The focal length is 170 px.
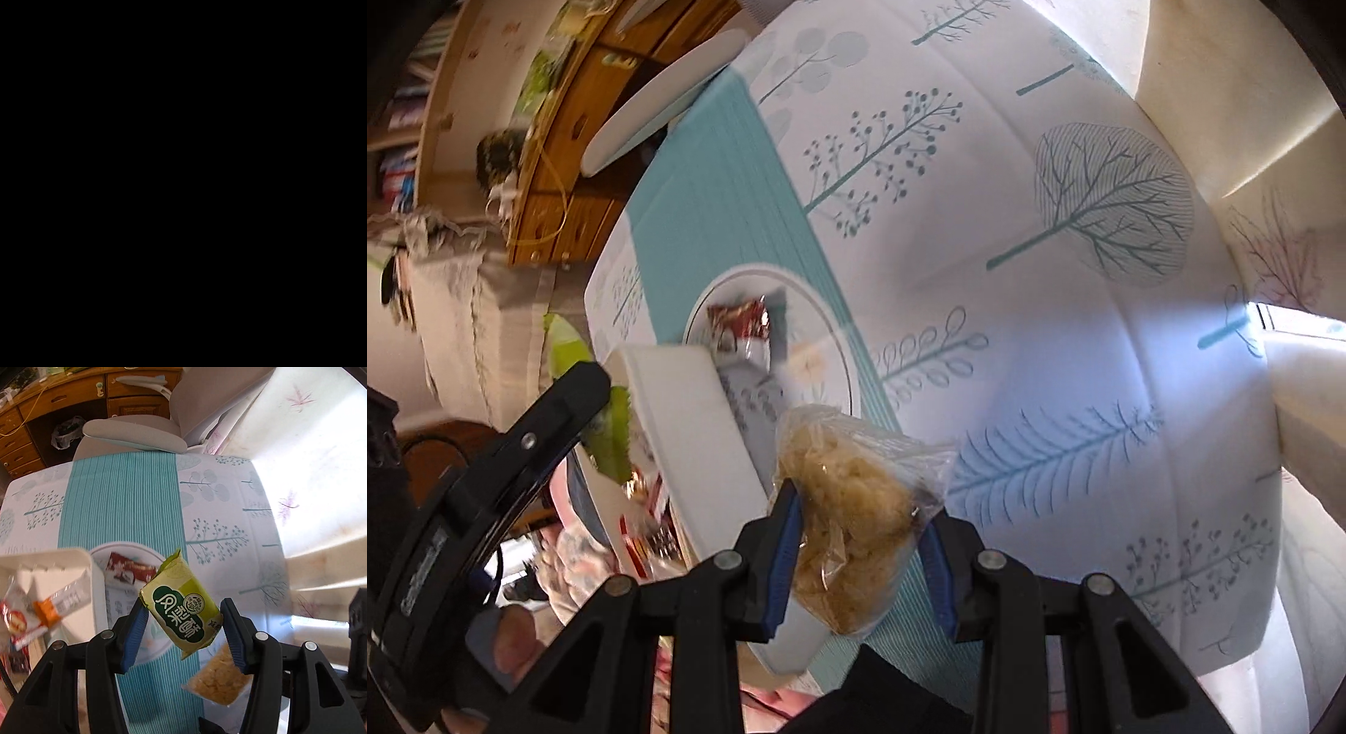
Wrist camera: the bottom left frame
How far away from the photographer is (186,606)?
101 mm

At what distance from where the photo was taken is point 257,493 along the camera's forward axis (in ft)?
1.240

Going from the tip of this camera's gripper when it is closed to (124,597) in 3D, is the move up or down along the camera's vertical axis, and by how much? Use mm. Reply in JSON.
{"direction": "down", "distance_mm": 33}

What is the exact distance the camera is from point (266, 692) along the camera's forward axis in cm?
3.9

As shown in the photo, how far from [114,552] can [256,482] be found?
36.5cm

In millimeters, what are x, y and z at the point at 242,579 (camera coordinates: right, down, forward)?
(110, 53, 310)

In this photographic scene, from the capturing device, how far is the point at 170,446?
33.6cm

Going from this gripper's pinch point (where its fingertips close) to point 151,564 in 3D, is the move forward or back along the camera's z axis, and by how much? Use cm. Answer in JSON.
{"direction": "forward", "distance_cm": 15.3}

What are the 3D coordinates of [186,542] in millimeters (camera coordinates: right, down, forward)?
(5, -14, 306)

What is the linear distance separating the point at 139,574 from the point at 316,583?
32.1 centimetres

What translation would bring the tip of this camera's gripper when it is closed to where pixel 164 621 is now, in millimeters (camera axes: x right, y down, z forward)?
(-10, 2, -29)

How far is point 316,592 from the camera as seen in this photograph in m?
0.257

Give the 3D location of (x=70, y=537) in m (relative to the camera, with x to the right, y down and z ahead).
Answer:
(-0.201, -0.025, 0.264)

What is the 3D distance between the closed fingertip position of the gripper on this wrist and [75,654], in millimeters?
86

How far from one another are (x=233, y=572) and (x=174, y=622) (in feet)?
0.763

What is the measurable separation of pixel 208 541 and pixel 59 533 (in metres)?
0.281

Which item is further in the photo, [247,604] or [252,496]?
[252,496]

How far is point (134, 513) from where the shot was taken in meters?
0.300

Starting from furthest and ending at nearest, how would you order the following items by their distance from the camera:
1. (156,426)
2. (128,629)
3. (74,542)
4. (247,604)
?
(156,426) → (247,604) → (74,542) → (128,629)

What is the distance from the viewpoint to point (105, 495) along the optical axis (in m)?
0.297

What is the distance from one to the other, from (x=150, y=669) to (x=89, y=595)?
0.515ft

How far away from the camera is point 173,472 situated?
340 mm

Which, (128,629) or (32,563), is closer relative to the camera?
(128,629)

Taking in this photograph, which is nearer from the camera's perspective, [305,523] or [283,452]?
[305,523]

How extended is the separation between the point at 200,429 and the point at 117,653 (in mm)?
499

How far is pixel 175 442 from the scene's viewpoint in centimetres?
33.9

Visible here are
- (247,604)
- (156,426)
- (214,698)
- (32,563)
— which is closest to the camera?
(214,698)
